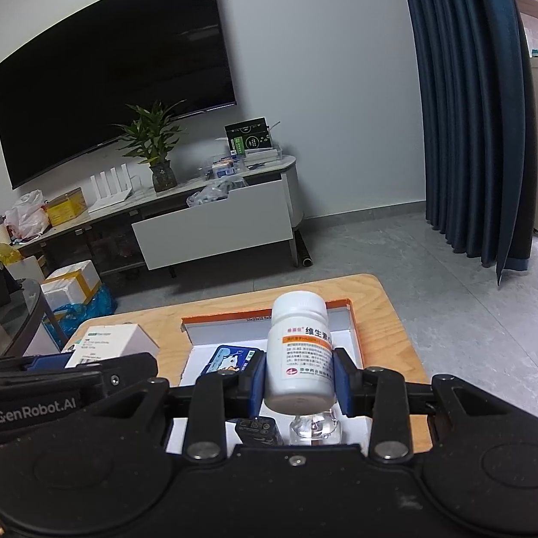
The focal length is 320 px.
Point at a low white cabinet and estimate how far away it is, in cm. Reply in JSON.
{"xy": [214, 233], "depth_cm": 116.6}
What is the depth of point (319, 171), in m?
1.566
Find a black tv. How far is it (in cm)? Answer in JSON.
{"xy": [110, 91], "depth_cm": 113.7}
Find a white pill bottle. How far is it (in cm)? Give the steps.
Location: (301, 353)
Endpoints: (266, 353), (332, 353)
Size in the image = 332 − 266 = 66 px
Actual size ≈ 2.7 cm
Distance = focal length × actual size / size in the image = 320 × 2.7 / 66 = 13.1 cm
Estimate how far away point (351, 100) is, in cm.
137.2
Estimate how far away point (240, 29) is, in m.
1.136
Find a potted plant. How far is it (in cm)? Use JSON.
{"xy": [156, 151], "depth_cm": 118.9}
